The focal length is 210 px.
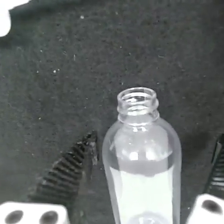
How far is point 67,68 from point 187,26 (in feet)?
0.217

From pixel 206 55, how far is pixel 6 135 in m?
0.132

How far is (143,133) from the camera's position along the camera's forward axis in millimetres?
113

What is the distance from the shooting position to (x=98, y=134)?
0.449ft

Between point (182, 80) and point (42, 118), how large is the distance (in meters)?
0.088

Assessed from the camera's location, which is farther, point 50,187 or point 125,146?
point 125,146

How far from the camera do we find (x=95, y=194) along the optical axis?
163mm

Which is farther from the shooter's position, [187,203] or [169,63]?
[187,203]

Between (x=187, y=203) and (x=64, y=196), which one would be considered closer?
(x=64, y=196)

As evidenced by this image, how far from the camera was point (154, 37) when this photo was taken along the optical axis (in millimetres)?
106

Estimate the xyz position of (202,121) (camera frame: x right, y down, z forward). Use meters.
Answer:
(0.054, 0.006, 0.125)

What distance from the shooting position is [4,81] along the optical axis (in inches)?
4.99

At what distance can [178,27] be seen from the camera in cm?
10.3

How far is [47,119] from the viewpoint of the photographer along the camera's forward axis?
5.35 inches

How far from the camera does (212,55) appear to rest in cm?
10.7

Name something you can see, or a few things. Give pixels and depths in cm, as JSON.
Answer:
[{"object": "open bottle", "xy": [141, 163], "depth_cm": 11.1}]

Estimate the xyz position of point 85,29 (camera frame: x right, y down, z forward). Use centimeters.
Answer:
(-1.3, -4.2, 10.8)

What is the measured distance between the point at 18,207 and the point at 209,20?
11.4 centimetres
